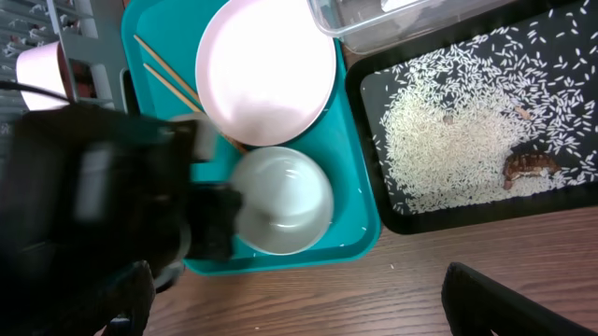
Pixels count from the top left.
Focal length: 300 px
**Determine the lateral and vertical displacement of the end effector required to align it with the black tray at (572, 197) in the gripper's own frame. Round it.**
You'd move 25 centimeters right and 7 centimeters down.

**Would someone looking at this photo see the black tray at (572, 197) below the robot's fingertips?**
No.

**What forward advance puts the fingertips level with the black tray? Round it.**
The black tray is 17 centimeters ahead.

